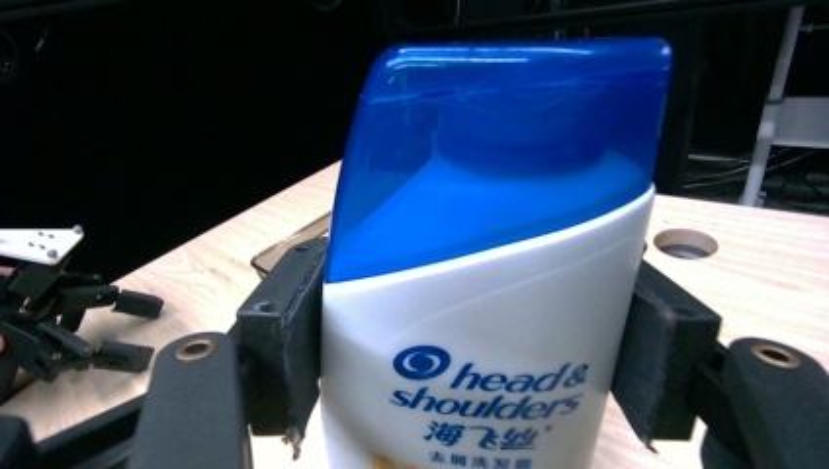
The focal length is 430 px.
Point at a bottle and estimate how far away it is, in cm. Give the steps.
Pixel: (489, 294)
Edges: (331, 231), (635, 273)
Size in pixels = sqrt((635 - 331)**2 + (273 - 231)**2) = 307 px
True size ~ 5.2 cm
Distance = focal length * true size / size in pixels = 430 * 5.2 / 307 = 7.3 cm
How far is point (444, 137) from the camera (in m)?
0.063
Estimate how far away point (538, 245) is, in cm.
6.4
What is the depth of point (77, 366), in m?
0.336
